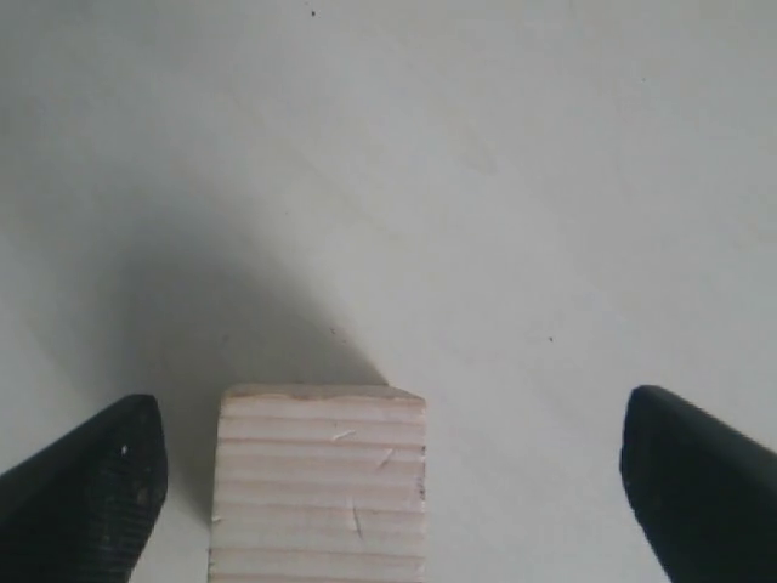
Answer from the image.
Relative to where the hand is now, is the grained pale cube left or right?
1: left 2: right
1: left
How far is the grained pale cube in front of your fingers, counting only the direction they point (centimeters)?
1.4 cm.
